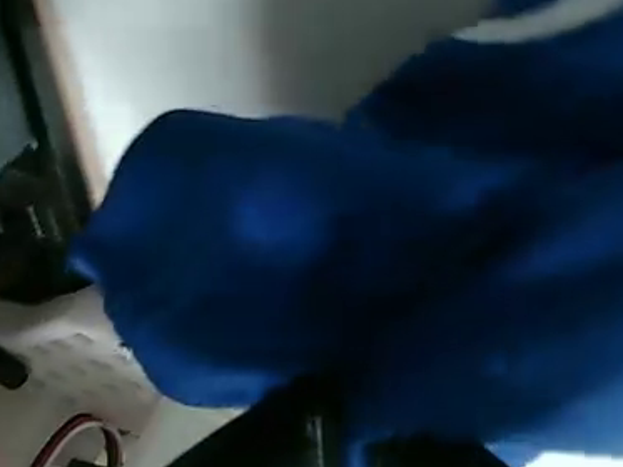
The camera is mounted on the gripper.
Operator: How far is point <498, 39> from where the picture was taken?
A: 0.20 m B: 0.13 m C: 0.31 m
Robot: B
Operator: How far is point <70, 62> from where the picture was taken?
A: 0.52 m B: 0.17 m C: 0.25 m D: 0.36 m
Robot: B
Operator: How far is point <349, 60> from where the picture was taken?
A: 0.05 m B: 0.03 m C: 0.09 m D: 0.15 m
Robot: D
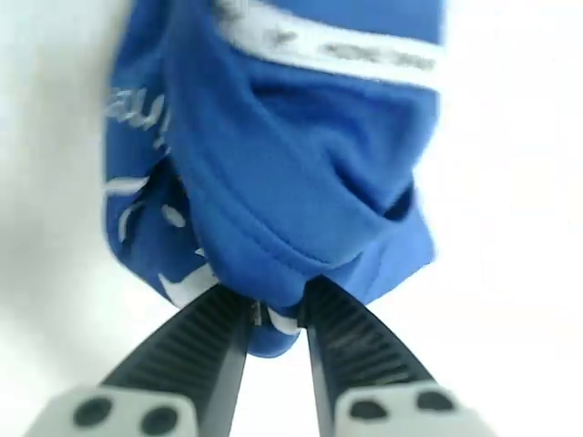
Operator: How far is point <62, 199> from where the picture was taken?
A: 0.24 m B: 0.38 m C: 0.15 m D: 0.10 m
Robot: A
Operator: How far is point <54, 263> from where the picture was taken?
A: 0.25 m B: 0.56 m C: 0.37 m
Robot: A
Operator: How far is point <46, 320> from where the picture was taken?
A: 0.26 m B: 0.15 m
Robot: A
